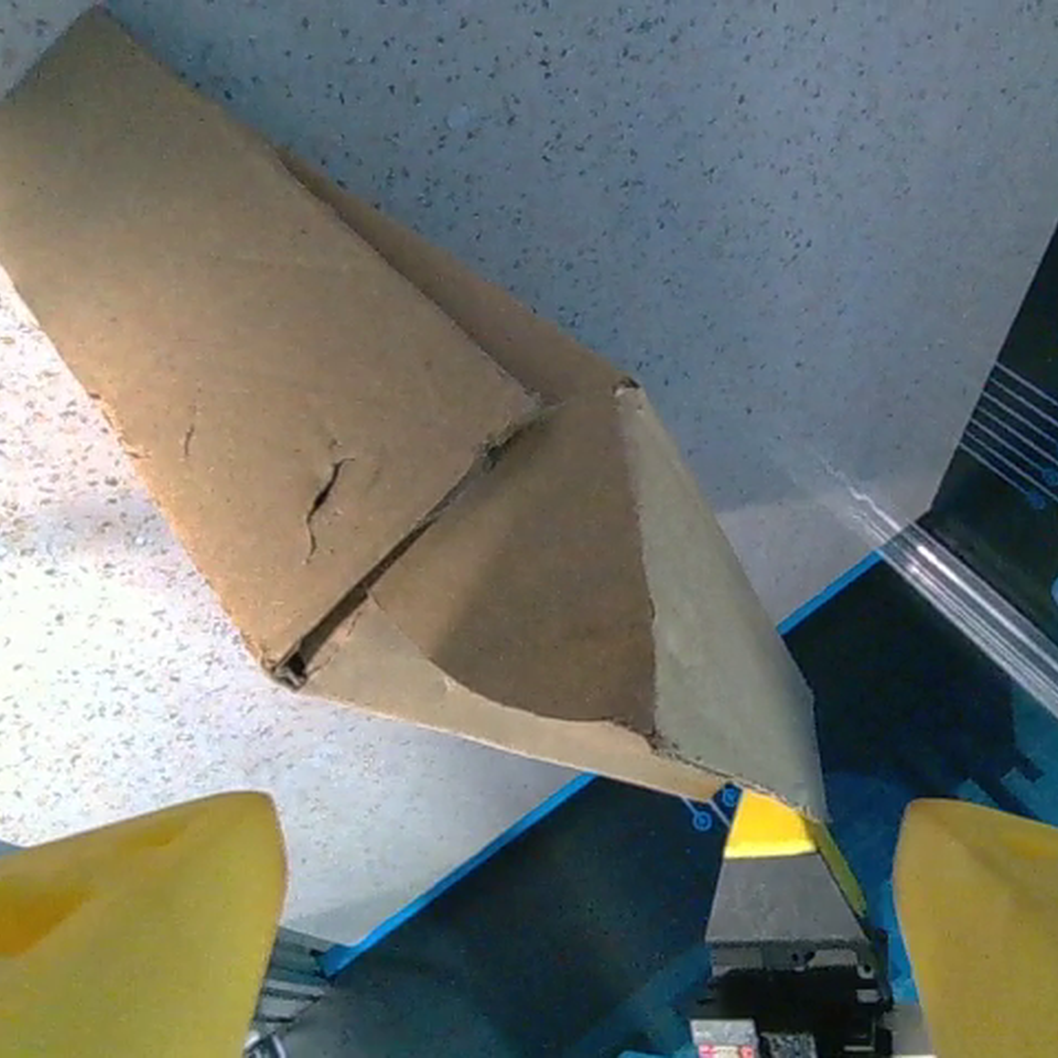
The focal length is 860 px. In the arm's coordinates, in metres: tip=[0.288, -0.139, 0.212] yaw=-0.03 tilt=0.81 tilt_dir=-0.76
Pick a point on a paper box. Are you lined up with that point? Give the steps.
Paper box: pixel (311, 419)
Spot straight below the gripper: (370, 553)
Offset right in the image: about 0.004 m
Offset up in the image: about 0.003 m
Image right, in the arm's axes = (cos(yaw), sin(yaw)) = (cos(-0.03), sin(-0.03)) = (1.000, -0.030)
Image up, in the arm's axes = (-sin(yaw), cos(yaw)) = (0.030, 1.000)
Move = offset right * image right + offset up * image up = 0.004 * (1.000, -0.030) + 0.003 * (0.030, 1.000) = (0.004, 0.003) m
Target = tip + move = (0.288, -0.139) + (0.004, 0.003) = (0.292, -0.136) m
Distance to move = sqrt(0.004^2 + 0.003^2) = 0.005 m
Lined up (within 0.02 m)? 0.005 < 0.02, so yes
